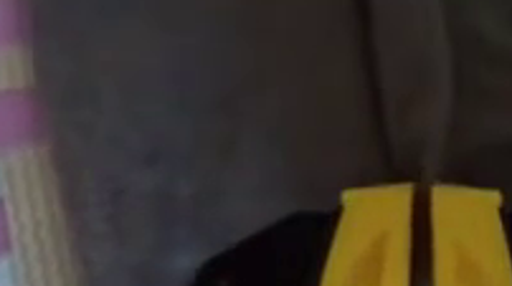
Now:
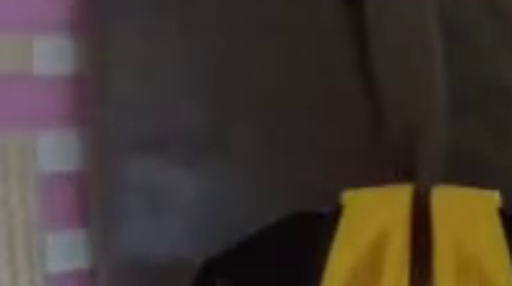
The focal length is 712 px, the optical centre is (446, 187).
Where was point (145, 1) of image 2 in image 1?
[54, 0]
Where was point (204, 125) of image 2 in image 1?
[128, 129]
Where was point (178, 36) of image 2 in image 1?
[93, 35]
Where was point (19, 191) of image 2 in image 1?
out of view
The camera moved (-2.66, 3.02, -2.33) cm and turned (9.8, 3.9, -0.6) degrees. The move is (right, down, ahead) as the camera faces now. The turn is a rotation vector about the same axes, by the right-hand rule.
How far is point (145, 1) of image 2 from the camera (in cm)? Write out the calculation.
Same point in image 1: (54, 0)
Lens distortion: too large to triangulate
Depth: about 18.1 cm
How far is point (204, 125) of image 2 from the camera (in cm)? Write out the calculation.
Same point in image 1: (128, 129)
Lens distortion: too large to triangulate
Depth: about 18.9 cm
